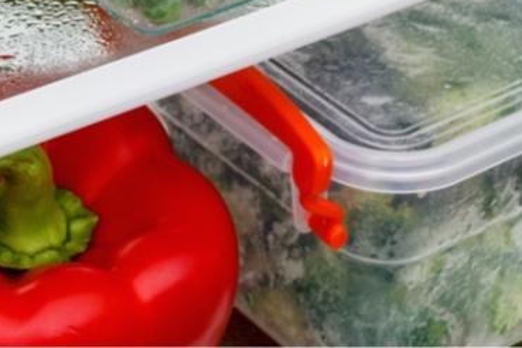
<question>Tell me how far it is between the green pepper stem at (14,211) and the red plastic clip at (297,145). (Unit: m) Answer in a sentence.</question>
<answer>The distance of the green pepper stem at (14,211) from the red plastic clip at (297,145) is about 0.071 m.</answer>
